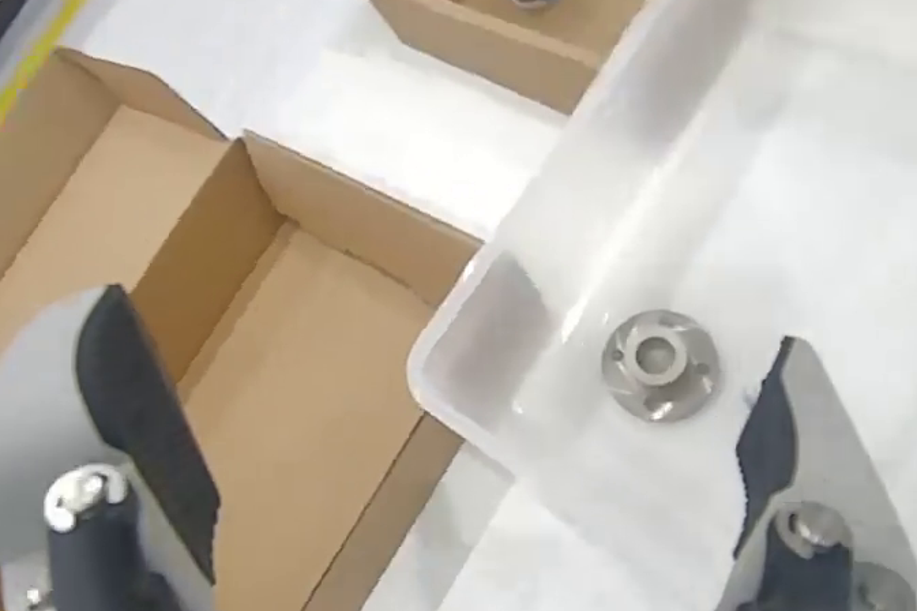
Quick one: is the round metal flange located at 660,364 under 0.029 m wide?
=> No.
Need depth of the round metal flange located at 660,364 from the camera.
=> 0.313 m.
